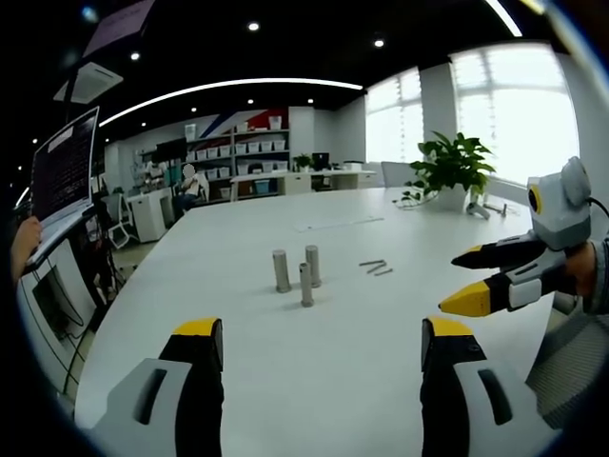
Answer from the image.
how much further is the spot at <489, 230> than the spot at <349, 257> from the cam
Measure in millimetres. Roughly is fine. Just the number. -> 115
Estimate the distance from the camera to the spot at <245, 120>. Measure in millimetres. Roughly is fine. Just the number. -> 4618
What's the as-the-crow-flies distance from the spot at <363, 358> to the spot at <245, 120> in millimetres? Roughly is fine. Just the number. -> 5821
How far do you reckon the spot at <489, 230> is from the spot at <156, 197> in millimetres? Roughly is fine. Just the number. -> 4064
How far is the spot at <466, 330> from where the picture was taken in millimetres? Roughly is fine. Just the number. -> 76
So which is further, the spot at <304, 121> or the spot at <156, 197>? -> spot at <304, 121>
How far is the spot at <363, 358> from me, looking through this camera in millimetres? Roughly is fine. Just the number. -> 180
